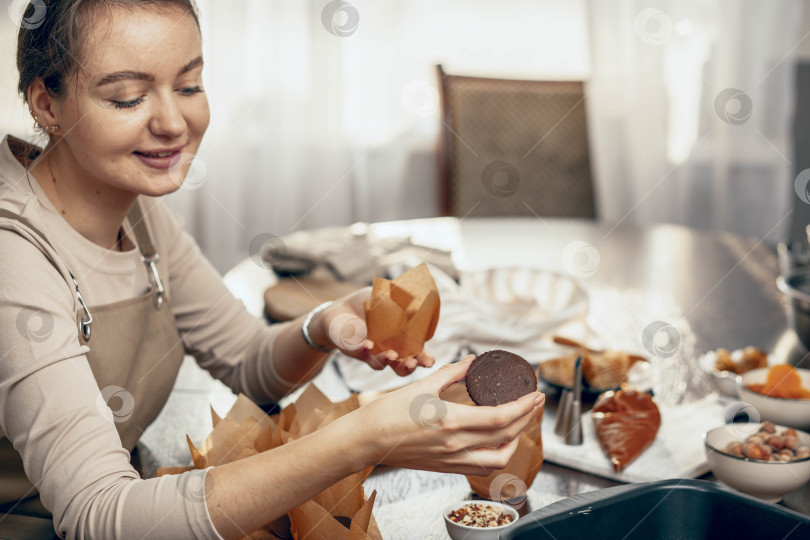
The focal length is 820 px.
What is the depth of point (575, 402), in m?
1.163
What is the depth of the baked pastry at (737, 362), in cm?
137.5
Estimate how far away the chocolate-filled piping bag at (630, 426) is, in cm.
114.2
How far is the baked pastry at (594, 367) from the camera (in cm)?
128.9
